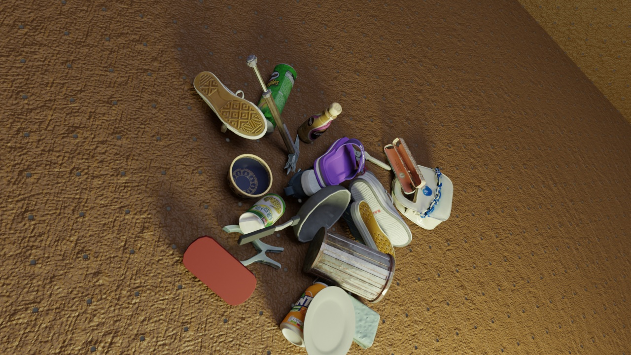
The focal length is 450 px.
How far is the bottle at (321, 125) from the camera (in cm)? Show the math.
Opposite edges: (300, 140), (340, 104)
Physical size parallel to the image plane ≈ 14.9 cm
Size in the image = √((340 - 300)² + (140 - 104)²) = 54 px
Depth = focal length · physical size / size in the image = 450 · 14.9 / 54 = 124.2 cm
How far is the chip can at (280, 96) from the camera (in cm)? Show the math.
Opposite edges: (293, 68), (266, 134)
Physical size parallel to the image plane ≈ 19.9 cm
Size in the image = √((293 - 266)² + (134 - 68)²) = 71 px
Depth = focal length · physical size / size in the image = 450 · 19.9 / 71 = 126.1 cm
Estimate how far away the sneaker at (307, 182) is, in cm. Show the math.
Opposite edges: (285, 195), (315, 175)
Physical size parallel to the image plane ≈ 9.8 cm
Size in the image = √((315 - 285)² + (195 - 175)²) = 36 px
Depth = focal length · physical size / size in the image = 450 · 9.8 / 36 = 122.5 cm
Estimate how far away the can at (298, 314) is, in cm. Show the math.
Opposite edges: (319, 281), (294, 345)
Physical size parallel to the image plane ≈ 16.0 cm
Size in the image = √((319 - 294)² + (345 - 281)²) = 69 px
Depth = focal length · physical size / size in the image = 450 · 16.0 / 69 = 104.3 cm
